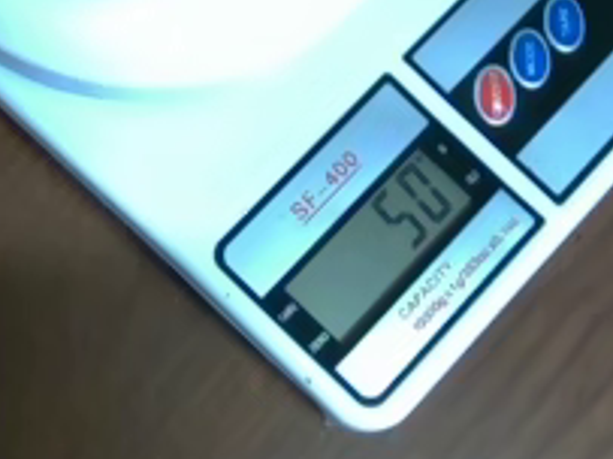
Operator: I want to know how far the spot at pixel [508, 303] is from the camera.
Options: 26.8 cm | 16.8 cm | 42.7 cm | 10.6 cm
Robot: 26.8 cm
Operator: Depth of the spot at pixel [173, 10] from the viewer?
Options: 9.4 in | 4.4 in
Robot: 9.4 in
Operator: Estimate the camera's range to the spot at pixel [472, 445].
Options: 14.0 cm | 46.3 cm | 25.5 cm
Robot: 25.5 cm
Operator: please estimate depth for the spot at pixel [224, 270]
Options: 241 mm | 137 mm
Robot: 241 mm
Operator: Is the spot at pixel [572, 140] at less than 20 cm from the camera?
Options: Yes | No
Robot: No
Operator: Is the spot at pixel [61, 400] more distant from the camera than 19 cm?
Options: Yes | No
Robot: Yes
